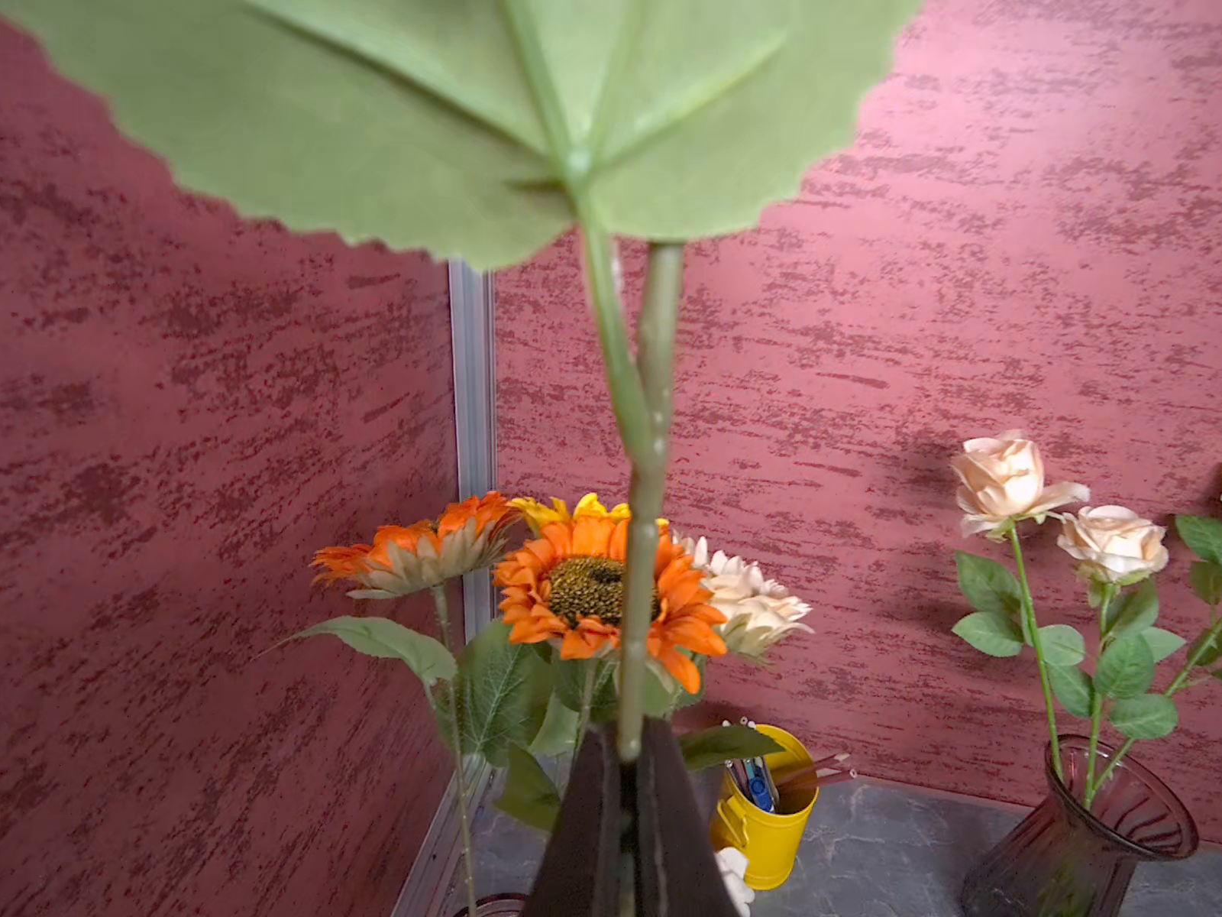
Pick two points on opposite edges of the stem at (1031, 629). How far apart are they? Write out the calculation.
Actual span: about 20.7 cm
Edge pixels: (1011, 527), (1061, 772)
Span in pixels = sqrt((1061 - 1011)^2 + (772 - 527)^2) = 250 px
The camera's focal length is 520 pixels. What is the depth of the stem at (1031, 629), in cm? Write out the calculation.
Depth = focal length * actual span / span in pixels = 520 * 20.7 / 250 = 43.1 cm
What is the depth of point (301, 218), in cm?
7.2
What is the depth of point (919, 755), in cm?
64.7
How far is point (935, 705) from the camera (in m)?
0.614
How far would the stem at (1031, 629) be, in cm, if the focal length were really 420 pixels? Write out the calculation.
Depth = focal length * actual span / span in pixels = 420 * 20.7 / 250 = 34.8 cm
